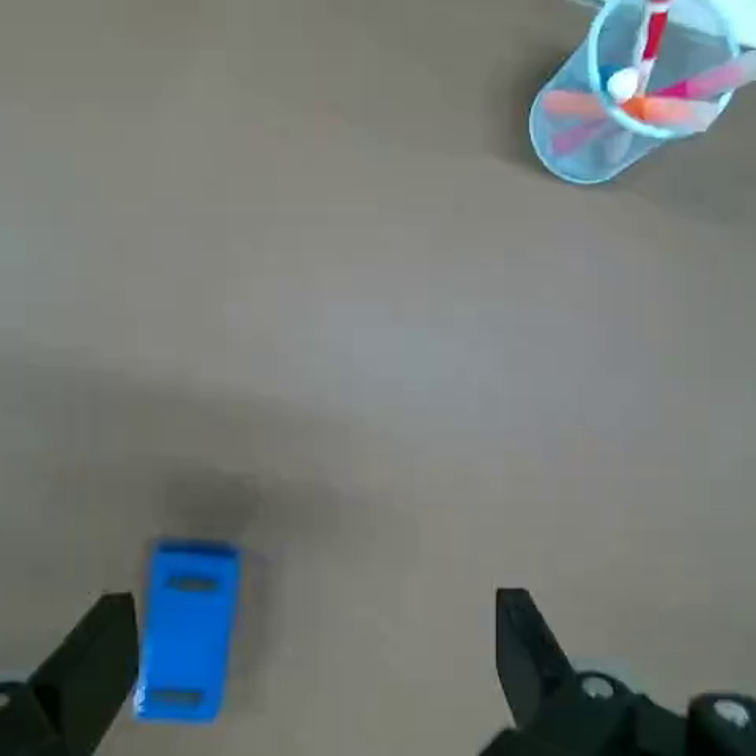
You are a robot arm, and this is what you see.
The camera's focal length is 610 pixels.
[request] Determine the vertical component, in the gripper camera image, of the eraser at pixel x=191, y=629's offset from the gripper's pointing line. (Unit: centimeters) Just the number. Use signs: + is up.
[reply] -12.8
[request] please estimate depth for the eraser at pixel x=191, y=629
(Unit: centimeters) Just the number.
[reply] 38.4
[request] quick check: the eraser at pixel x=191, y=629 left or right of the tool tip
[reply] left
